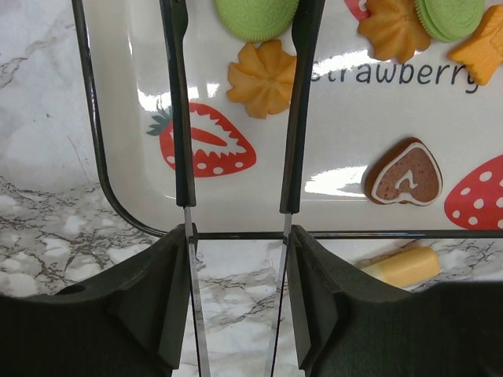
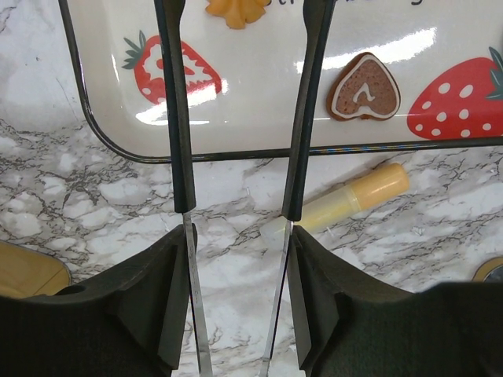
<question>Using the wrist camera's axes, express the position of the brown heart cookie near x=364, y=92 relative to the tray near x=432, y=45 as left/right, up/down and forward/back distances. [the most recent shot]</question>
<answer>left by 47 millimeters, then down by 32 millimeters, then forward by 1 millimeter</answer>
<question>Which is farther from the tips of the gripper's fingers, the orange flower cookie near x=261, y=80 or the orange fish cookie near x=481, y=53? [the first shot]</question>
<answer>the orange fish cookie</answer>
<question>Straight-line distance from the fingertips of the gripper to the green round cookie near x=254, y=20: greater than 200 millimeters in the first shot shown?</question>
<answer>no</answer>
